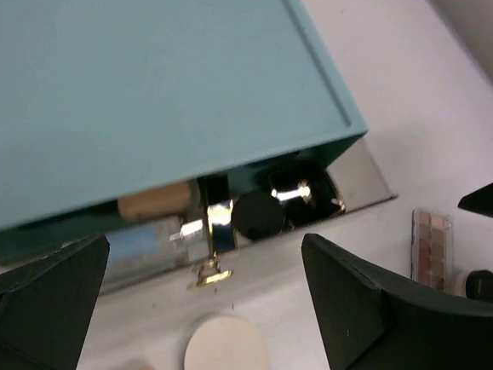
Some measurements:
Operator: Distance the end effector must still advance to draw even with the palette @ (431, 228)?
A. 299mm B. 59mm C. 174mm D. 101mm
Robot: C
Operator: How far to the left or right of where the gripper is pointing is the palette @ (431, 228)?
A. left 290mm B. right 290mm
Robot: B
